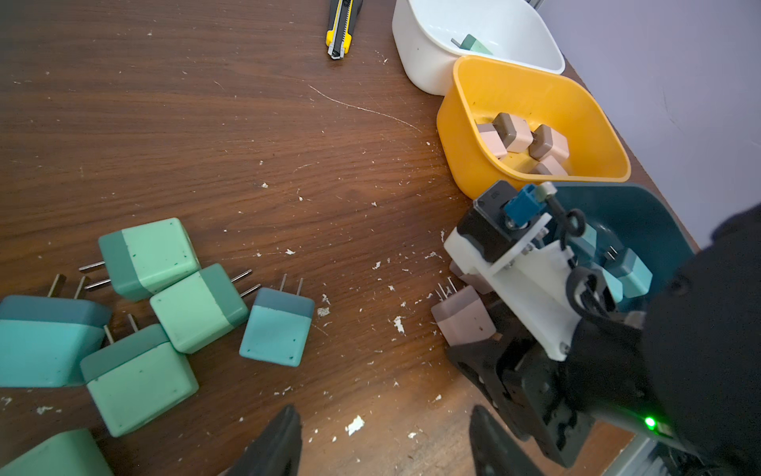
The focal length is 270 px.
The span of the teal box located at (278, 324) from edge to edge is 4.1 centimeters.
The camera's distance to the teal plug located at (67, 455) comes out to 13.6 centimeters.
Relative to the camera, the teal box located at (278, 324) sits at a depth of 18.8 centimeters.
